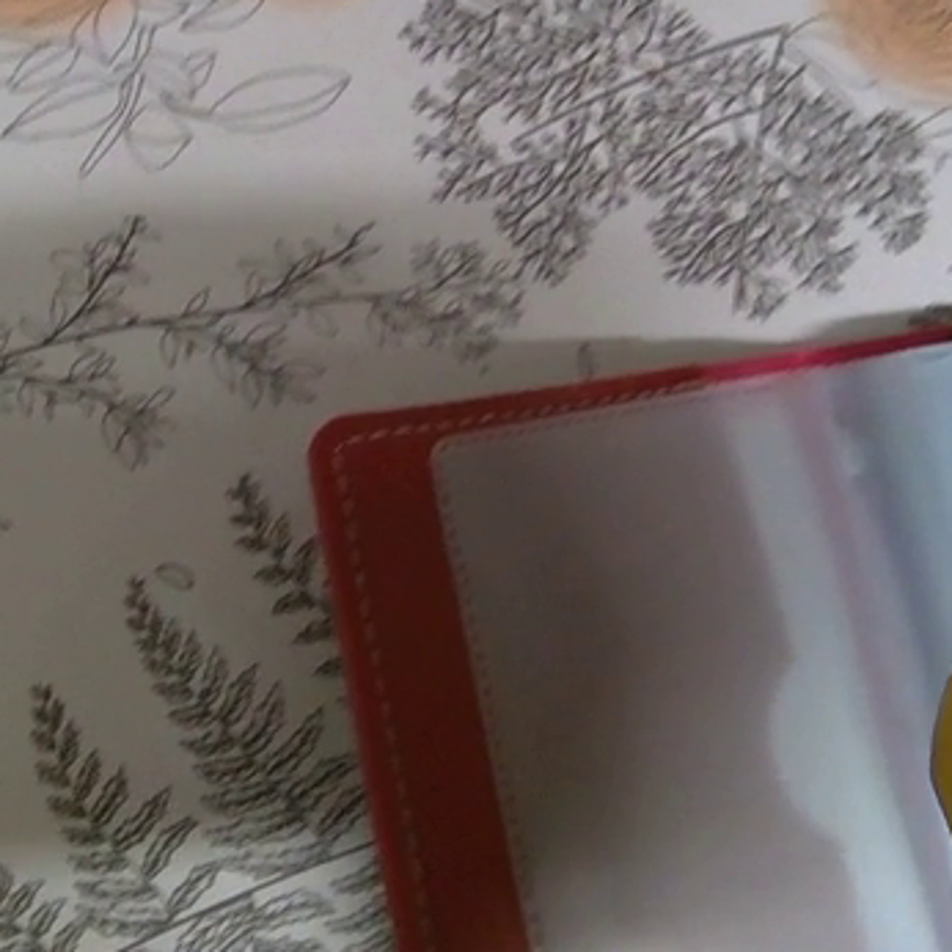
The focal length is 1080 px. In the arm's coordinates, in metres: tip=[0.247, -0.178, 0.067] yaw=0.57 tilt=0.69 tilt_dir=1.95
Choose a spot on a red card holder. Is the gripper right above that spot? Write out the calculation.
Red card holder: at (416, 697)
Going straight down, the gripper lands at: (350, 670)
Gap right in the picture ≈ 0.009 m
Gap up in the picture ≈ -0.003 m
Picture right, in the arm's axes = (cos(yaw), sin(yaw)) = (cos(0.57), sin(0.57)) = (0.842, 0.540)
Picture up, in the arm's axes = (-sin(yaw), cos(yaw)) = (-0.540, 0.842)
Move = gap right × picture right + gap up × picture up = 0.009 × (0.842, 0.540) + (-0.003) × (-0.540, 0.842) = (0.009, 0.002) m
Target = tip + move = (0.247, -0.178) + (0.009, 0.002) = (0.256, -0.176) m
Distance to move = √(0.009² + 0.002²) = 0.009 m
Lined up (within 0.02 m)? 0.009 < 0.02, so yes
